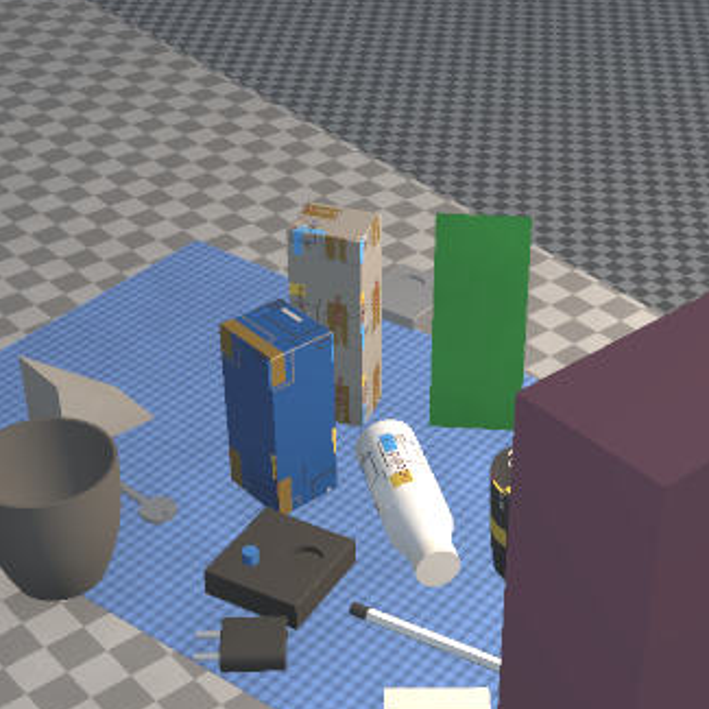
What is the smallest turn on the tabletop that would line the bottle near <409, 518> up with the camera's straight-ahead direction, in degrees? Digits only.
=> 13
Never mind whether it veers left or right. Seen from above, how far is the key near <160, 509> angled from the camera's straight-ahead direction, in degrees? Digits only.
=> 45
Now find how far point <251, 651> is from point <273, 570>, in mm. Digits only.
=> 69
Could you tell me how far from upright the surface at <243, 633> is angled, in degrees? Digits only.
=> 90
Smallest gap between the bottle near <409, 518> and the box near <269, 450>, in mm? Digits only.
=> 16
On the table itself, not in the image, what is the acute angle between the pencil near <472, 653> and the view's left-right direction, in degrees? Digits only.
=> 31
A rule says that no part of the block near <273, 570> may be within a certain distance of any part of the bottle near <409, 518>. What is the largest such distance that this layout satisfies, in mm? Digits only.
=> 22
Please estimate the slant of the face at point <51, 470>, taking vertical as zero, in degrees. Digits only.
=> 7
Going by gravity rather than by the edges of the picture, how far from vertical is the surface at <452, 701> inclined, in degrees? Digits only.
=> 88
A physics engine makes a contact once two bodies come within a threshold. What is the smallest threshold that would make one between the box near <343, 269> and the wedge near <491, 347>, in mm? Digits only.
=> 39
